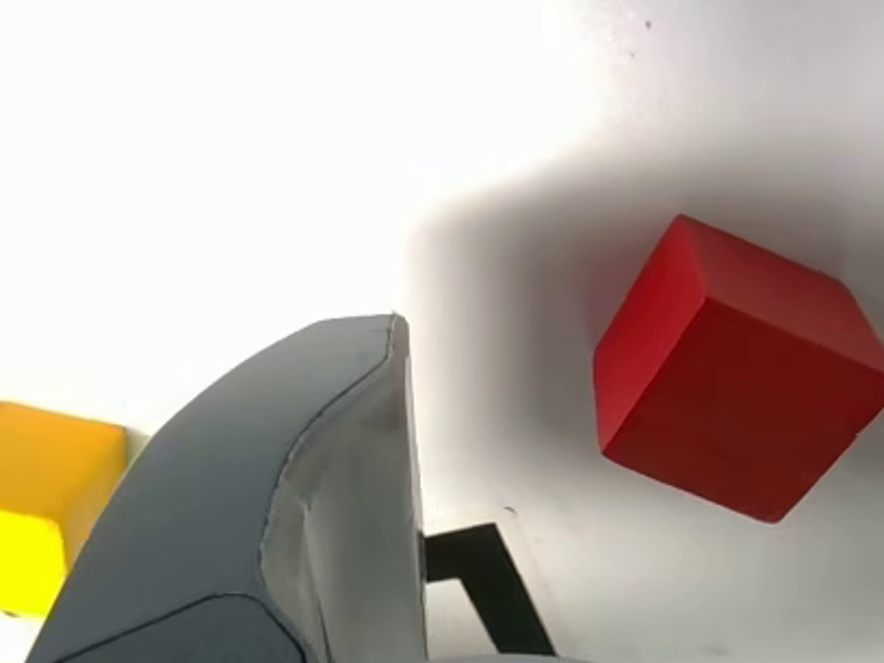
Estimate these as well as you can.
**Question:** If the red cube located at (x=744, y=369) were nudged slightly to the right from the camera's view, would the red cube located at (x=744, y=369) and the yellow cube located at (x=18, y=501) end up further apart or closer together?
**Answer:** further apart

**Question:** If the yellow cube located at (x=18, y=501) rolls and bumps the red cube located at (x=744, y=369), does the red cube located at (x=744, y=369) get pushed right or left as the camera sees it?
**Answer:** right

